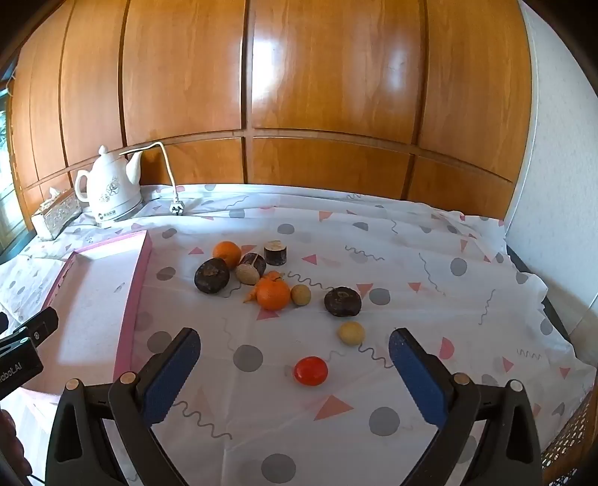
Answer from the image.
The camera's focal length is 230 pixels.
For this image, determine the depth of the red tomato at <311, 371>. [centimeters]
Close to 18.7 cm.

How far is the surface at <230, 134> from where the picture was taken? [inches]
Approximately 18.2 in.

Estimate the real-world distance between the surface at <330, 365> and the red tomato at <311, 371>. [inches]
That's roughly 1.3 in.

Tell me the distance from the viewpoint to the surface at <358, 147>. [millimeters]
The surface at <358, 147> sits about 451 mm away.

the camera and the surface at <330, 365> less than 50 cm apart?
Yes

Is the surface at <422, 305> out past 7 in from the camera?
Yes

